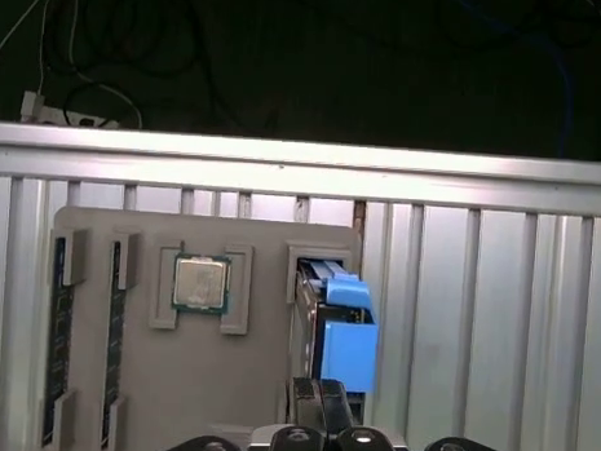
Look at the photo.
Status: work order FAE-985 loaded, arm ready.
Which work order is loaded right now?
The loaded work order is FAE-985.
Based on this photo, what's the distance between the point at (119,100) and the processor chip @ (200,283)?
approx. 38.2 inches
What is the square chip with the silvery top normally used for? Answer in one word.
Computing
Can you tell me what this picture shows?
A gripper is over a grey holder with computer parts, including a processor chip and an item with bright blue pieces, on a ridged metal surface.
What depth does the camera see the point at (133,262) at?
approx. 13.2 inches
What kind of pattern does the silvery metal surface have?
It has a pattern of straight parallel ridges and grooves.
